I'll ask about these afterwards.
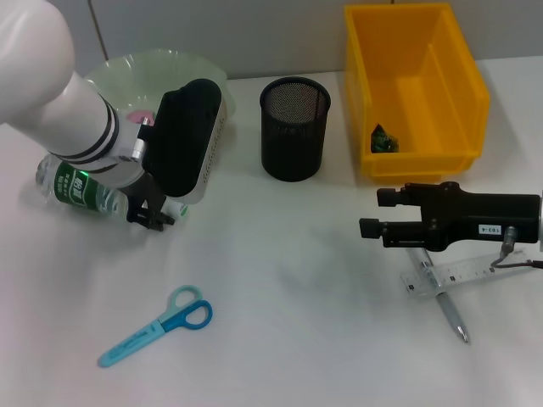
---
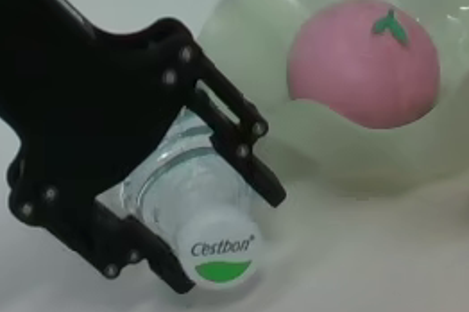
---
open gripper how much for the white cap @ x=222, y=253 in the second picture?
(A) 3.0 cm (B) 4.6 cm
(A) 3.0 cm
